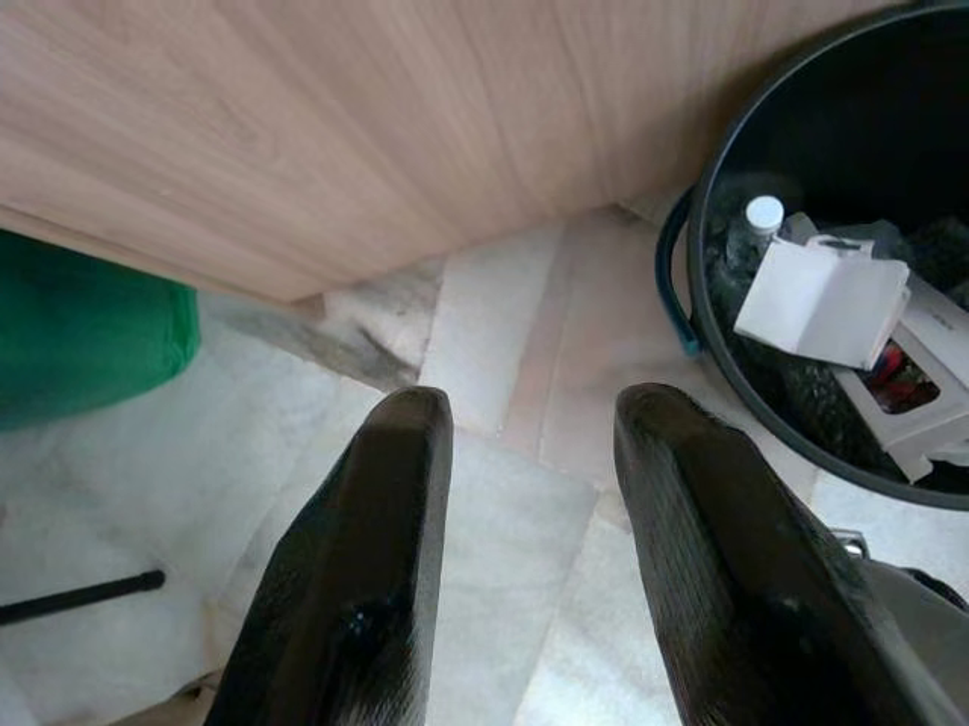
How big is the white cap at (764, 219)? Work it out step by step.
Real size: about 3.2 cm
Endpoints: (764, 195), (764, 235)
Size in pixels = 235 - 195 = 40 px
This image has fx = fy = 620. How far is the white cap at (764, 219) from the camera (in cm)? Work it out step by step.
Depth = focal length * real size / size in pixels = 620 * 3.2 / 40 = 49.6 cm
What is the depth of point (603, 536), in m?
0.634
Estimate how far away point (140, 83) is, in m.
0.274
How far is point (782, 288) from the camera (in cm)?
50.2
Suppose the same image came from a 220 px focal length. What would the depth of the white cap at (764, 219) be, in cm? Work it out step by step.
Depth = focal length * real size / size in pixels = 220 * 3.2 / 40 = 17.6 cm
